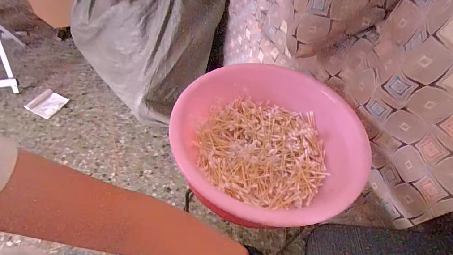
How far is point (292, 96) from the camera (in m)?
0.445
